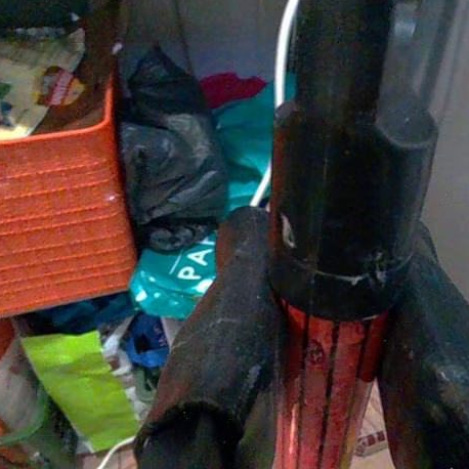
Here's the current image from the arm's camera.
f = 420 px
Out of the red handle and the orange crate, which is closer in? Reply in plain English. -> Pretty sure it's the red handle.
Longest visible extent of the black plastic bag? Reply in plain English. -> About 23.1cm.
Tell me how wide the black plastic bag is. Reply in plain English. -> roughly 10.2cm
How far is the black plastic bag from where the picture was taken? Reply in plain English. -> 42.3cm, roughly.
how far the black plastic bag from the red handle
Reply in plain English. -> Somewhere around 37.8cm.
